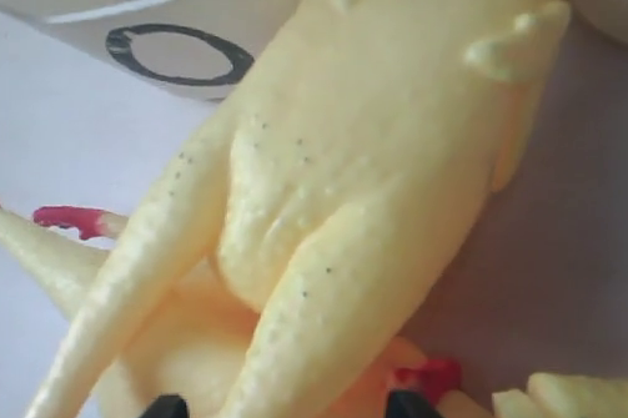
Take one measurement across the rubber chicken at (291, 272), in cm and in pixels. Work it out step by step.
Real size ≈ 7.7 cm
Edge pixels: (161, 175), (387, 343)
Apparent size = √((387 - 161)² + (343 - 175)²) = 282 px
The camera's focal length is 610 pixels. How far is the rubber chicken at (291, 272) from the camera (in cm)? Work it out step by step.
Depth = focal length × real size / apparent size = 610 × 7.7 / 282 = 16.7 cm
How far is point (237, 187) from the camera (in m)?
0.164
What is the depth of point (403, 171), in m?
0.149
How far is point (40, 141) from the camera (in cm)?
38.2
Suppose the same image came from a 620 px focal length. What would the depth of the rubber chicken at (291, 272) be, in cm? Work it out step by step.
Depth = focal length × real size / apparent size = 620 × 7.7 / 282 = 16.9 cm
